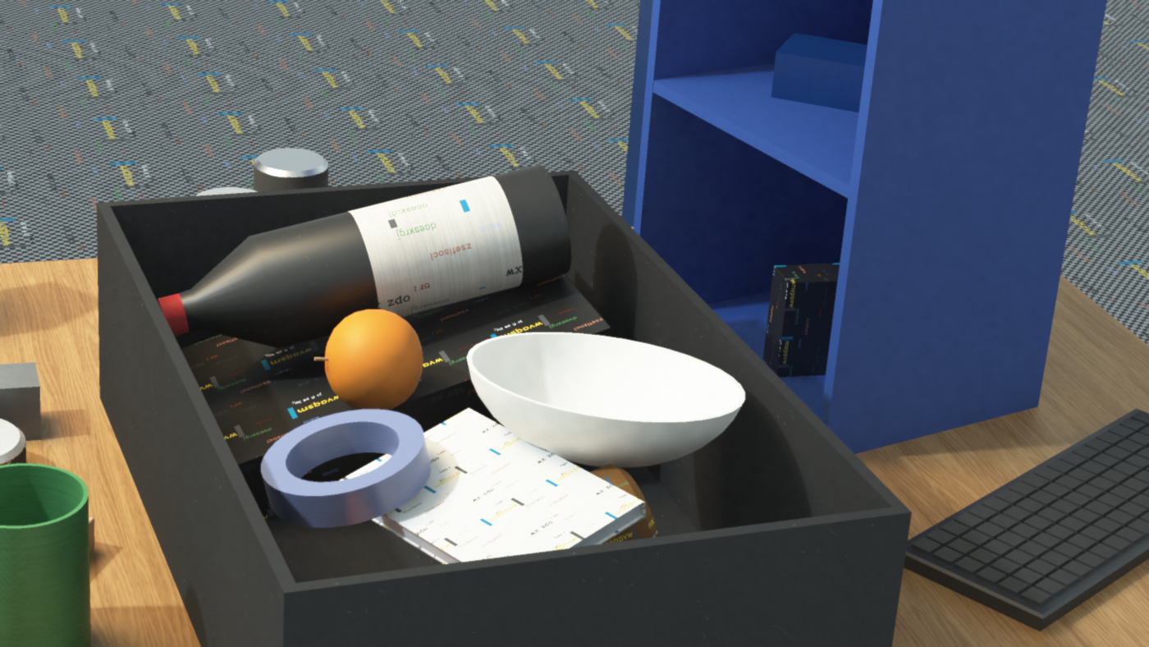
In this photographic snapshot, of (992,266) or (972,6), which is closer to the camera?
(972,6)

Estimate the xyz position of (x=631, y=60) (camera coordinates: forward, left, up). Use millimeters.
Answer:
(5820, -143, 657)

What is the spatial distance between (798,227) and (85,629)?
0.854 m

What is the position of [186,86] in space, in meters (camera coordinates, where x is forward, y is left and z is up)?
(5.409, 0.900, 0.550)

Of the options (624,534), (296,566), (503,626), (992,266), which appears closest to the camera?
(503,626)

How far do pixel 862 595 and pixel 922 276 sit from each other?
450mm

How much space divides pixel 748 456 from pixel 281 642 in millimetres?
443

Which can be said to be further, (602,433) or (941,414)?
(941,414)

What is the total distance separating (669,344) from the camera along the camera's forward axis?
177.3cm

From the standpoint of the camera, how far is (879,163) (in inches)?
70.01

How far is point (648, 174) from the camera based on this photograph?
6.633ft

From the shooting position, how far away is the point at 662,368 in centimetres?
167.3

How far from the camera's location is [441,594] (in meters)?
1.351

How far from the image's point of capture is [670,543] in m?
1.395

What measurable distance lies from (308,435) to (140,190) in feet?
10.976

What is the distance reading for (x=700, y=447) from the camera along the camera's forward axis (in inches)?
61.51

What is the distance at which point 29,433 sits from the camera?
181.1 cm
